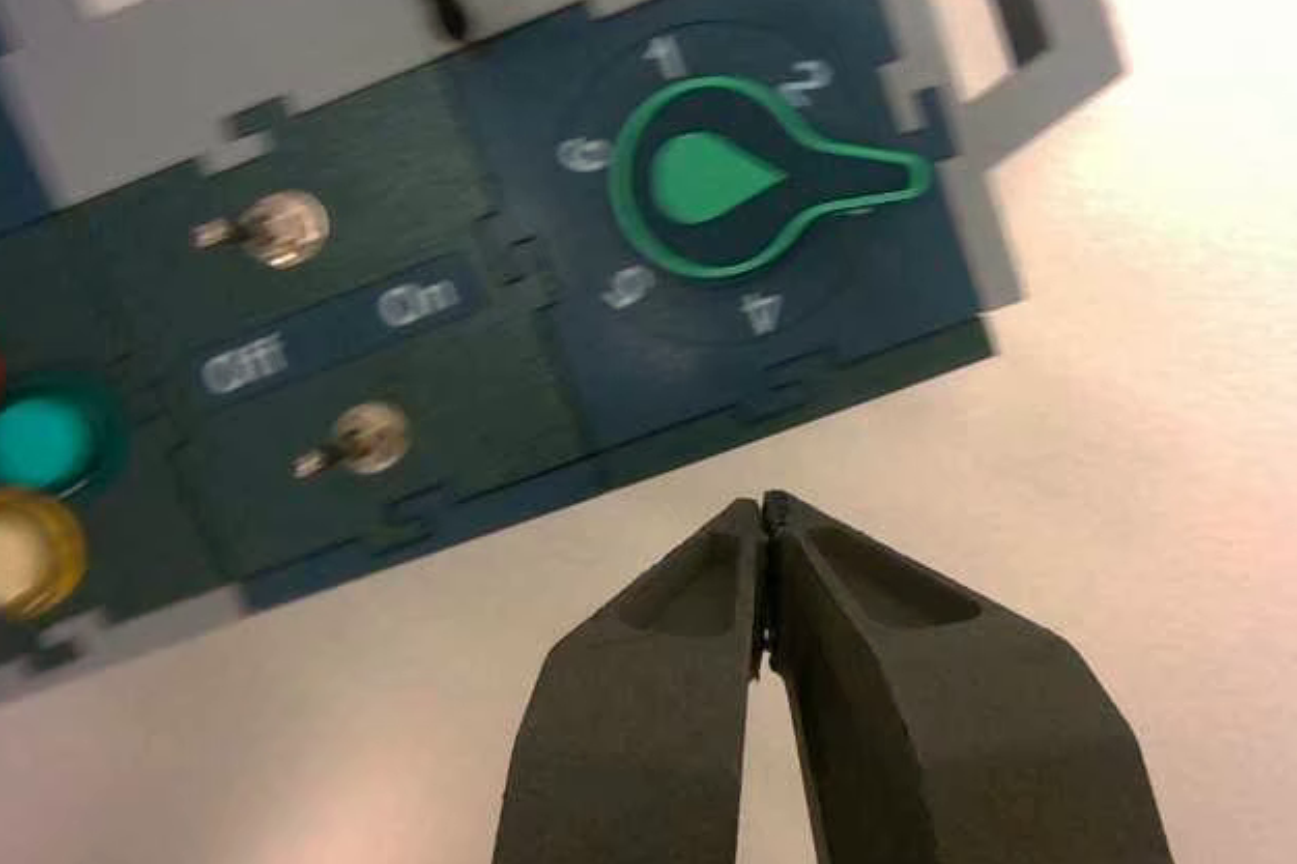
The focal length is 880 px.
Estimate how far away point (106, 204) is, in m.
0.21
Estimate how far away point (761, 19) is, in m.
0.21
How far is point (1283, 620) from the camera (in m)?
0.26
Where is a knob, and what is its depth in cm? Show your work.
Location: (276, 231)
Edge pixels: (251, 206), (277, 267)
Size in pixels = √((277 - 251)² + (267 - 206)²) = 66 px
True size ≈ 1.6 cm
Distance = focal length · true size / size in pixels = 880 · 1.6 / 66 = 21.3 cm
